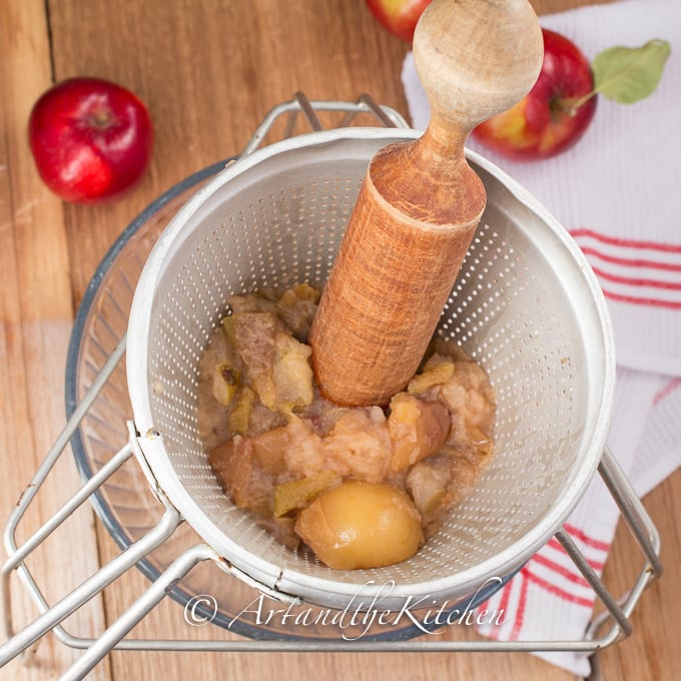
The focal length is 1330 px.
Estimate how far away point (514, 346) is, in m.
0.581
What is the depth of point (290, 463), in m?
0.568
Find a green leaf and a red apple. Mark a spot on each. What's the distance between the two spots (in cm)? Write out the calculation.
Green leaf: pixel (630, 71), depth: about 70.8 cm
Red apple: pixel (546, 107), depth: about 70.2 cm
Gap in the image plane: about 5.0 cm
Depth gap = 70.8 - 70.2 = 0.6 cm
Straight-line distance = sqrt(gap in the image plane^2 + depth gap^2) = sqrt(5.0^2 + 0.6^2) = 5.0 cm
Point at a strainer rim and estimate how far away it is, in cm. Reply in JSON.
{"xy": [287, 573], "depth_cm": 48.2}
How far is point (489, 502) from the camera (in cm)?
56.4
